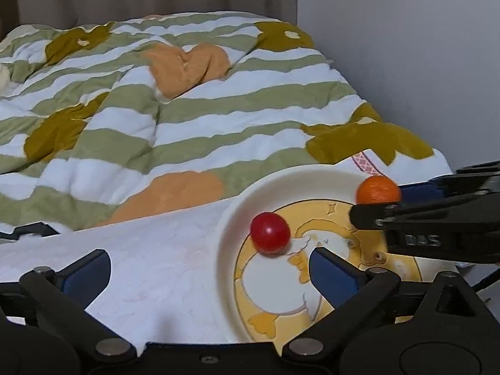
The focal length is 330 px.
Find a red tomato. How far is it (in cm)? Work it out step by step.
Pixel: (269, 232)
Edge pixels: (259, 213), (280, 251)
Apparent size = √((280 − 259)² + (251 − 213)²) = 43 px
Physical size ≈ 3.4 cm
Depth = focal length × physical size ÷ apparent size = 330 × 3.4 ÷ 43 = 26.1 cm
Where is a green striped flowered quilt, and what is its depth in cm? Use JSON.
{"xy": [81, 127], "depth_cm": 60.6}
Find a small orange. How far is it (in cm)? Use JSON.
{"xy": [376, 188], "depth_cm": 21.6}
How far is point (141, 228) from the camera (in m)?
0.30
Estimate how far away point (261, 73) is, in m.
0.77
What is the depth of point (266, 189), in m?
0.27
